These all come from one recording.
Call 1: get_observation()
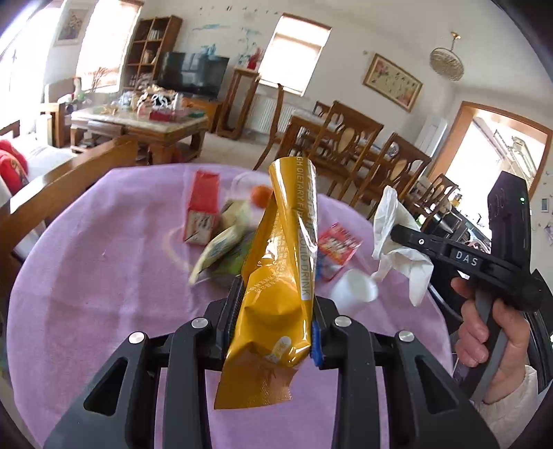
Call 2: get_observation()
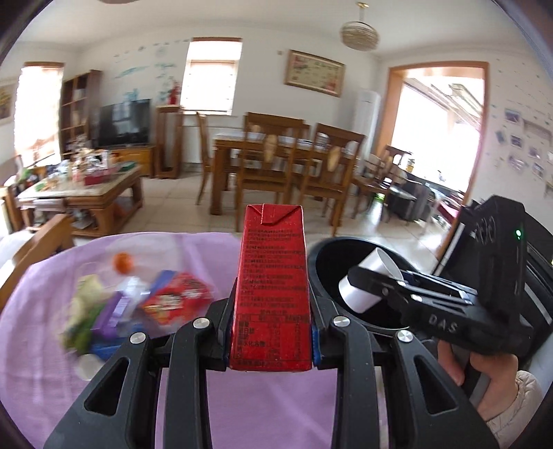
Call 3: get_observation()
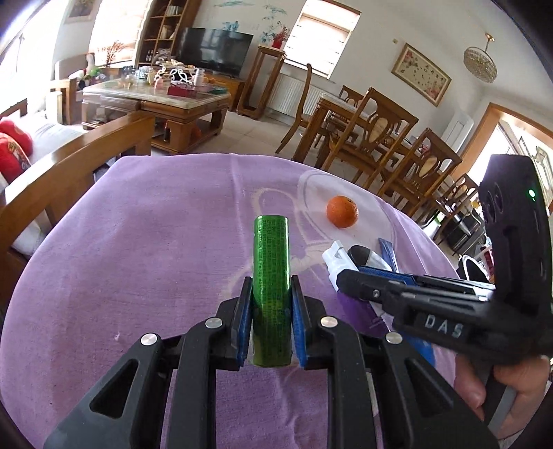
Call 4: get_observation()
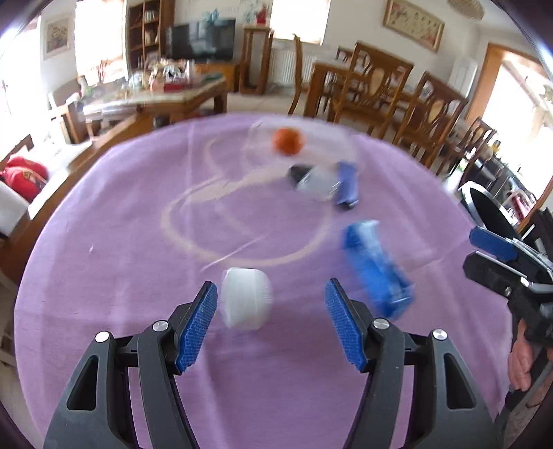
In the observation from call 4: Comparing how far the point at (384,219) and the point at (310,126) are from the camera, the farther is the point at (310,126).
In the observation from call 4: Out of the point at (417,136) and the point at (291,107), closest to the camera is the point at (417,136).
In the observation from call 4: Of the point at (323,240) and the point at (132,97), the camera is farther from the point at (132,97).
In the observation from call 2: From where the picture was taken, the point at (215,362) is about 0.06m away.
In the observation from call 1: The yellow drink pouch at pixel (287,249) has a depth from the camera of 0.10m.
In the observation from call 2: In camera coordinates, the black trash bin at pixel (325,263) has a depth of 0.43m.
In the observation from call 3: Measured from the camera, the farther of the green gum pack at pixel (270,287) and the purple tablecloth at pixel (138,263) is the purple tablecloth.
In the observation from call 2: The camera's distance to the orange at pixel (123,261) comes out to 0.28m.
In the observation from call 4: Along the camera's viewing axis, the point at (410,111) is 1.14m out.
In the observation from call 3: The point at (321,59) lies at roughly 2.32m from the camera.
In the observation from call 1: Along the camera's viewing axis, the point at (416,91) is 2.33m out.
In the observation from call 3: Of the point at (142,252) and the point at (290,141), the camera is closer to the point at (142,252).
